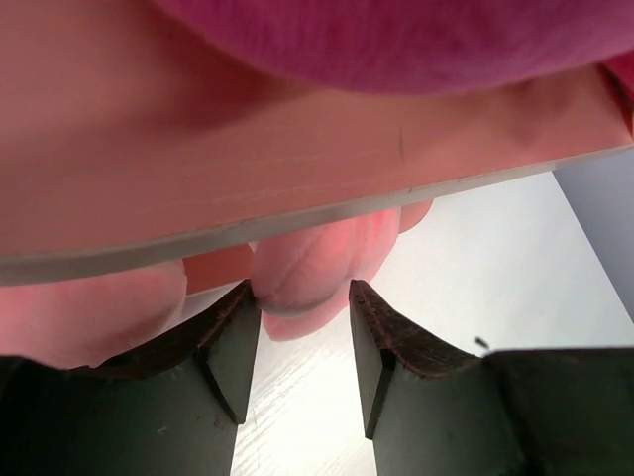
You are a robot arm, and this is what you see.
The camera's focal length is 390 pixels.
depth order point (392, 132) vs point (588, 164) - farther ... point (588, 164)
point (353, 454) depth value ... 26.6 cm
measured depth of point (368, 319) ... 9.9 cm
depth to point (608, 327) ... 51.9 cm
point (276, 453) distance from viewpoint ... 23.7 cm
